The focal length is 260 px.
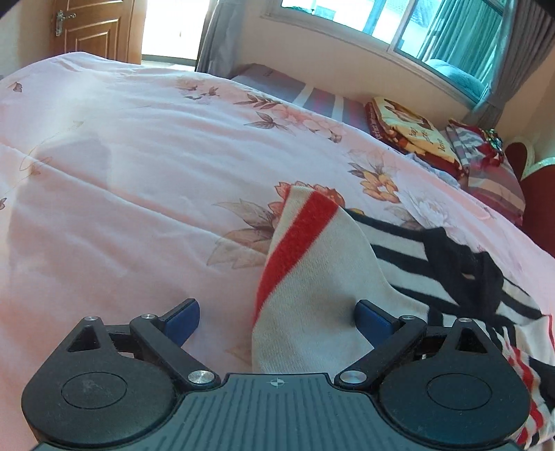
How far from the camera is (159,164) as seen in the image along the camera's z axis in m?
0.213

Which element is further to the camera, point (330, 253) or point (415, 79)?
point (415, 79)

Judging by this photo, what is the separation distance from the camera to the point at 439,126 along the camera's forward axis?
4.669 feet

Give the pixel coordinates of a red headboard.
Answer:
(541, 207)

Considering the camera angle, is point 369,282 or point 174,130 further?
point 174,130

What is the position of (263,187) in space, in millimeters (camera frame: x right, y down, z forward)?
(-13, -48, 230)

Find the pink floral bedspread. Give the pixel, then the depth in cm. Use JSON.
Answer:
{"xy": [138, 180], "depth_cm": 19.4}

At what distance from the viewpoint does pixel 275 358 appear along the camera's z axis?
126 millimetres

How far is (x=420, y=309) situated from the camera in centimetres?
18.1

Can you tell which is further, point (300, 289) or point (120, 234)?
point (120, 234)

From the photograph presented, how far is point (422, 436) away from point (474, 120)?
2.006 metres

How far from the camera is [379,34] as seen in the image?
4.068ft

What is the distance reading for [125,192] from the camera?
18.3cm

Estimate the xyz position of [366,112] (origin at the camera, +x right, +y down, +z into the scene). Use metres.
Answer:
(0.523, -0.757, 1.339)

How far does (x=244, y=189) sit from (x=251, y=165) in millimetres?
37

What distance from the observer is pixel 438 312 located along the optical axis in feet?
0.620

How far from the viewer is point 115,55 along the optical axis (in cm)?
134.2

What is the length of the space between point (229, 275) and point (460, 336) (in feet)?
0.451

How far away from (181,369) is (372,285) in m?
0.128
